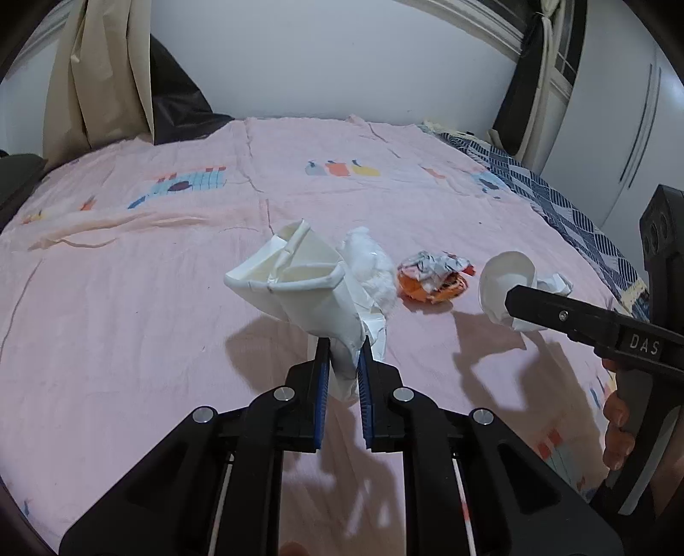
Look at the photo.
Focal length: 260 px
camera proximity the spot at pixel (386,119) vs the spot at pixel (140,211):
The spot at pixel (140,211)
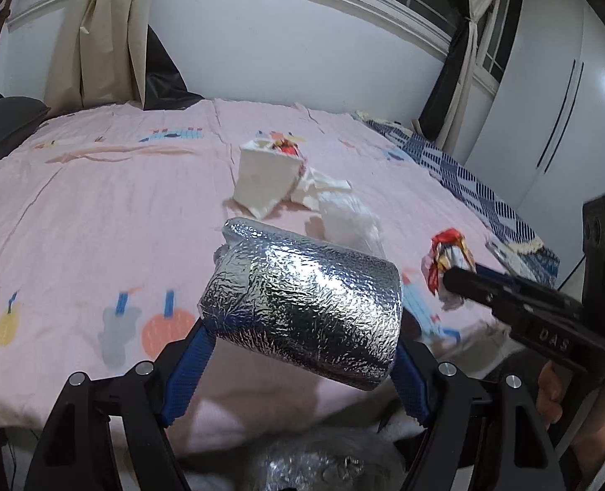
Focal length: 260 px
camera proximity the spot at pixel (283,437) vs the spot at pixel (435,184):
The spot at pixel (283,437)
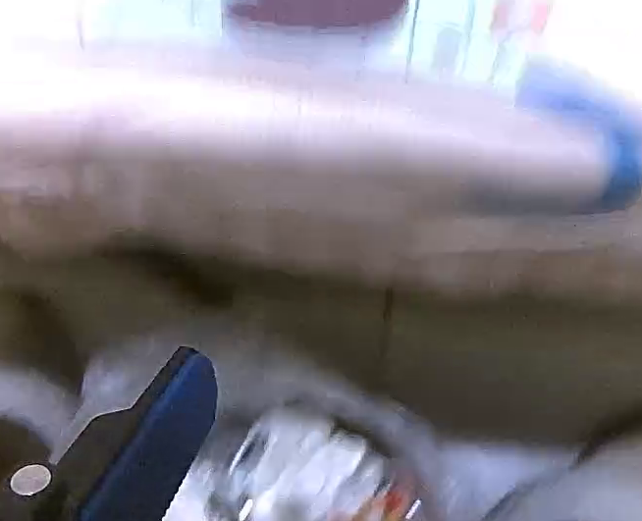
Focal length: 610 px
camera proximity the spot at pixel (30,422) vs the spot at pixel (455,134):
The spot at pixel (455,134)
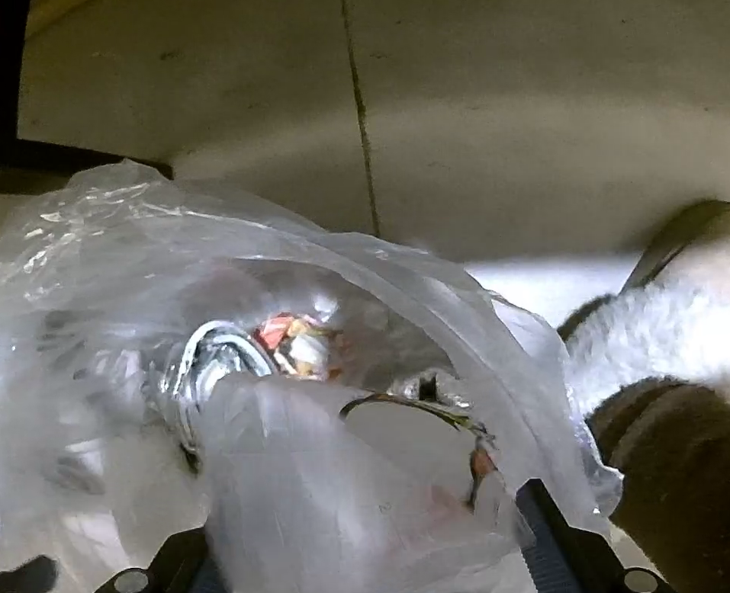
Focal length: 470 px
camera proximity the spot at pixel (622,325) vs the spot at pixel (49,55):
The spot at pixel (622,325)
